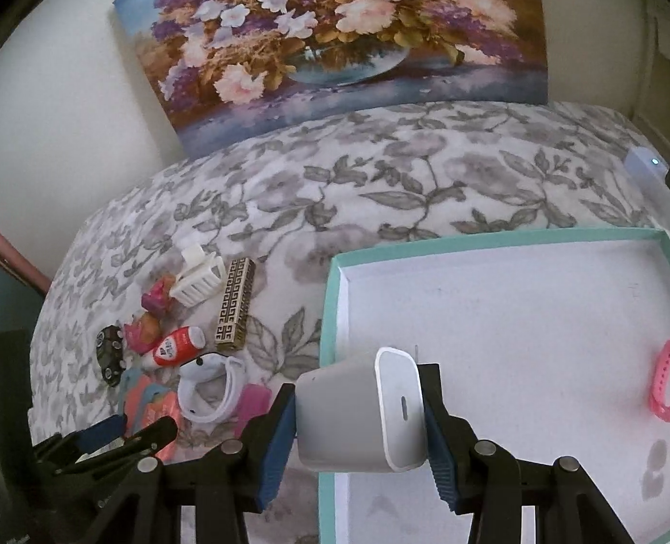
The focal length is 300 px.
Prompt: Who is nearer to the camera, the point at column 537, row 288 or the point at column 192, row 194?
Response: The point at column 537, row 288.

Prompt: Tell me which of the point at column 303, row 501 and the point at column 560, row 259 sits nearer to the lens.
Response: The point at column 303, row 501.

Prompt: Given the point at column 241, row 294 and the point at column 559, row 443, return the one farther from the camera.
Response: The point at column 241, row 294.

Prompt: Estimate the distance from the camera to the point at column 377, row 60.
Response: About 322mm.

Prompt: how far apart the point at column 241, row 294 and the point at column 559, row 443
Response: About 252mm.

